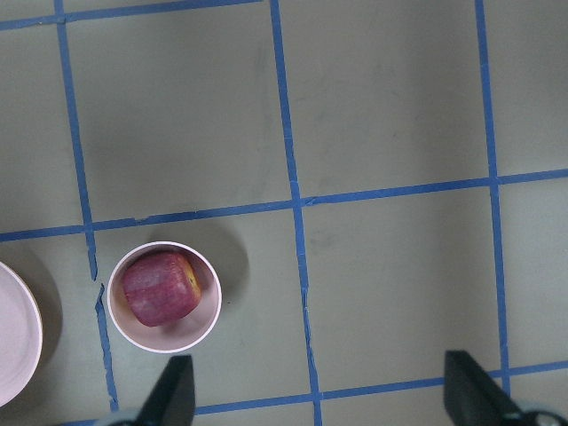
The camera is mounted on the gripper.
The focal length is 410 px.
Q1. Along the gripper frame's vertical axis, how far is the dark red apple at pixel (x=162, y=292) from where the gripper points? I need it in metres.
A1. down 0.051 m

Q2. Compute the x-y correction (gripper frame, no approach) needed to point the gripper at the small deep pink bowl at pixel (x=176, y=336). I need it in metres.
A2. left 0.138 m, then down 0.111 m

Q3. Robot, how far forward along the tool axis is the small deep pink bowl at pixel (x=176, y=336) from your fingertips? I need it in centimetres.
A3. roughly 29.2 cm

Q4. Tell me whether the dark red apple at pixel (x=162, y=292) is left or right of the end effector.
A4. left

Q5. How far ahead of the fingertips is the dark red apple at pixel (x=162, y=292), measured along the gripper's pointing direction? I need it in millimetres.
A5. roughly 261 mm

